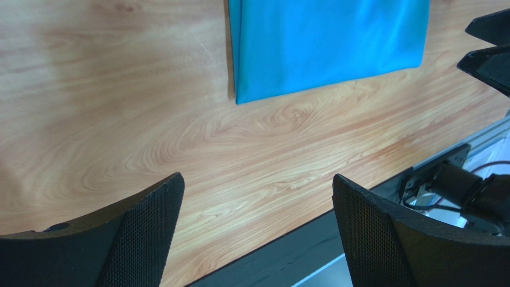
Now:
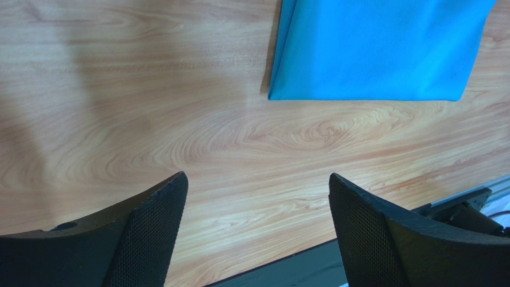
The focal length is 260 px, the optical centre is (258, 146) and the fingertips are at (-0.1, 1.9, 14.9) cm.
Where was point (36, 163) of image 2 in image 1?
[11, 187]
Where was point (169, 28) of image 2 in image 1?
[113, 42]
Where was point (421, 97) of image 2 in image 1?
[381, 71]
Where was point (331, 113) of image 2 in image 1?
[294, 96]
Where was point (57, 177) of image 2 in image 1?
[36, 197]
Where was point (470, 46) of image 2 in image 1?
[420, 17]
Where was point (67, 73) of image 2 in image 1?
[22, 99]
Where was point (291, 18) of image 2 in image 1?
[241, 19]
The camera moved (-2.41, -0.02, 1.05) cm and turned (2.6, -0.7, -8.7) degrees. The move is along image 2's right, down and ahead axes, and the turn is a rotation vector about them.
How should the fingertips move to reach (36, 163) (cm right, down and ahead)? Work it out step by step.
Match in image 1: (11, 187)
Lens distortion: small
Without the rotation = (11, 187) rotated by (-2.6, 0.7, 8.7) degrees = (12, 161)
Parallax in x = 12 - 36 = -24 px
Pixels from centre = 12 - 258 = -246 px
Depth = (focal length · move right - pixels from centre · move ahead) / parallax = (260 · (-2.41) - (-246) · 1.05) / (-24) = (-626.6 - (-258.3)) / (-24) = -368.3 / (-24) = 15.3 cm
Right of the camera ≈ -13.3 cm
Down from the camera ≈ 1.0 cm
From the fingertips = (right, down, depth) - fingertips = (-13.3, 1.0, 15.3) - (-0.1, 1.9, 14.9) = (-13.2, -0.9, 0.4) cm
Would closing now pinch that exact spot? no
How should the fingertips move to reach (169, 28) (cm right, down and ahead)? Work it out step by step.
Match in image 1: (113, 42)
Lens distortion: small
Without the rotation = (113, 42) rotated by (-2.6, 0.7, 8.7) degrees = (136, 36)
Parallax in x = 136 - 169 = -33 px
Pixels from centre = 136 - 258 = -122 px
Depth = (focal length · move right - pixels from centre · move ahead) / parallax = (260 · (-2.41) - (-122) · 1.05) / (-33) = (-626.6 - (-128.1)) / (-33) = -498.5 / (-33) = 15.1 cm
Right of the camera = (x - centre x) · depth / focal length = (169 - 258) · 15.1 / 260 = -5.2 cm
Down from the camera = (y - centre y) · depth / focal length = (28 - 146) · 15.1 / 260 = -6.9 cm
From the fingertips = (right, down, depth) - fingertips = (-5.2, -6.9, 15.1) - (-0.1, 1.9, 14.9) = (-5.1, -8.8, 0.2) cm
Would closing now pinch that exact spot? no
